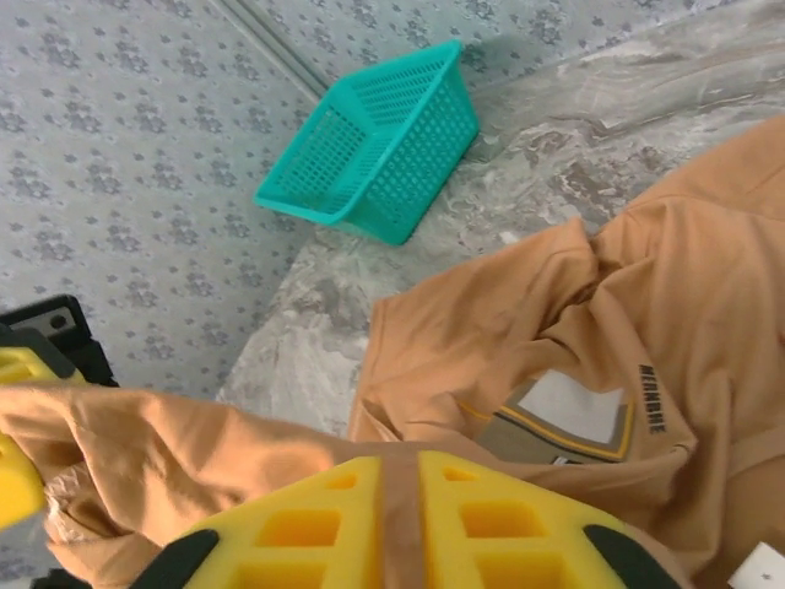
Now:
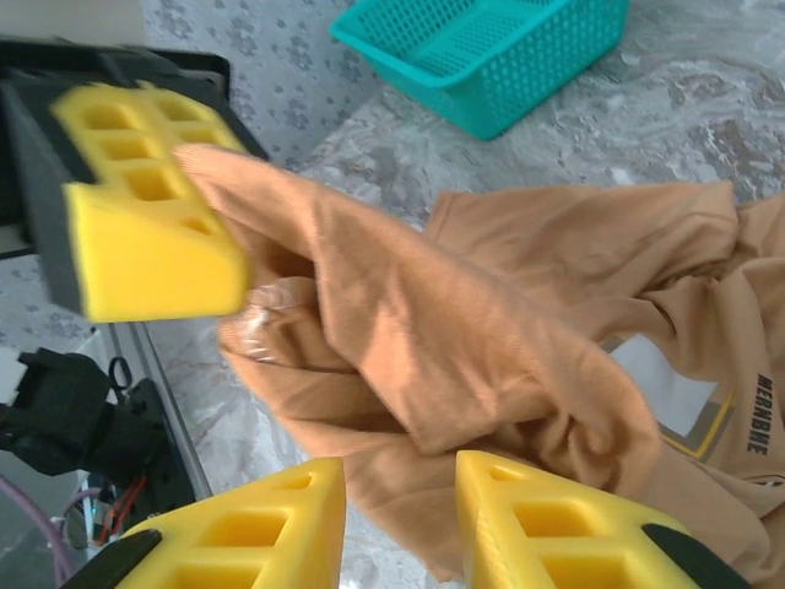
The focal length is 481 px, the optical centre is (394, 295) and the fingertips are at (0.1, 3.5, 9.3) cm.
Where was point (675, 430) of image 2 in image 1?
[599, 440]
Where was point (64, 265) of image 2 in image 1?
out of view
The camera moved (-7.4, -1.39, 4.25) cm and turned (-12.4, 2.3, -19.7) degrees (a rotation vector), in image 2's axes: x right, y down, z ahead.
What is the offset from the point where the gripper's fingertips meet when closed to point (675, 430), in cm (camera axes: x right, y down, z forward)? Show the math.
In image 1: (599, 440)
Lens distortion: small
Without the rotation = (599, 440) rotated by (12.4, -2.3, 19.7) degrees = (527, 385)
Parallax in x = 527 − 675 = -148 px
Pixels from centre = 527 − 394 = 133 px
Depth = (focal length × move right − pixels from centre × move ahead) ÷ parallax = (481 × (-7.4) − 133 × 4.25) ÷ (-148) = (-3559.4 − 565.25) ÷ (-148) = -4124.65 ÷ (-148) = 27.9 cm
Right of the camera ≈ 16.6 cm
Down from the camera ≈ 7.9 cm
Offset = (right, down, depth) − fingertips = (16.6, 7.9, 27.9) − (0.1, 3.5, 9.3) = (16.5, 4.4, 18.6) cm
Would closing now pinch that exact spot? no
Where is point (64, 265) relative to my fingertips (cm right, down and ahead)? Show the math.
In image 1: out of view, so can't triangulate
Depth by eye ≈ 11.1 cm
Right of the camera = (x − centre x) × depth ÷ focal length = (64 − 394) × 11.1 ÷ 481 = -7.6 cm
Down from the camera = (y − centre y) × depth ÷ focal length = (265 − 295) × 11.1 ÷ 481 = -0.7 cm
Offset = (right, down, depth) − fingertips = (-7.6, -0.7, 11.1) − (0.1, 3.5, 9.3) = (-7.7, -4.2, 1.8) cm
Would closing now pinch that exact spot? no
